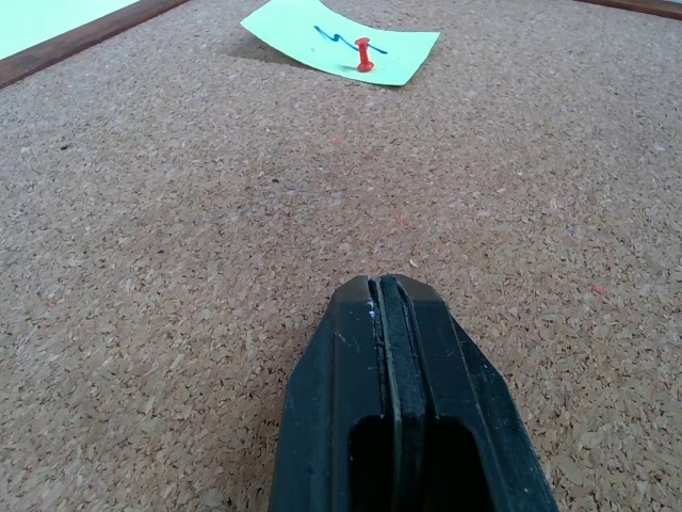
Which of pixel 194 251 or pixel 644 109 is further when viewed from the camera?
pixel 644 109

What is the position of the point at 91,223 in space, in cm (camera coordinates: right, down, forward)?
(-7.5, -1.1, 12.4)

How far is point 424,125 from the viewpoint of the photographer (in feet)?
0.522

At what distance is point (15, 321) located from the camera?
0.102 meters

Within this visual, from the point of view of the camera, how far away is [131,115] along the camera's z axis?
0.161 metres

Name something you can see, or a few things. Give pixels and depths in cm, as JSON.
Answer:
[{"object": "light green note", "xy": [338, 40], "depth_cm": 20.1}, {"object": "red pushpin", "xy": [362, 53], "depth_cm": 18.3}]

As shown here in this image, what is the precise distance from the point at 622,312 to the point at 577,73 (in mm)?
132

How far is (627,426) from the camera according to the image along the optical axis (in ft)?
0.291

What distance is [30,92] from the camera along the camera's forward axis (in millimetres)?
171

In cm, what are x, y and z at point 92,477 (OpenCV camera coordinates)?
(-4.9, 4.3, 8.1)

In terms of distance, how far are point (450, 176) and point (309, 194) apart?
48mm

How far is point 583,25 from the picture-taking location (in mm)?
223

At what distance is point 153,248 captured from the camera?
11.8 cm

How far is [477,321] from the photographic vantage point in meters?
0.105

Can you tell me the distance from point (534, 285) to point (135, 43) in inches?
8.21

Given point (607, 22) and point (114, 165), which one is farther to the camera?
point (607, 22)

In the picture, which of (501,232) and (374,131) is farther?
(374,131)

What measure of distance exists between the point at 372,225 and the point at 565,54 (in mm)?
152
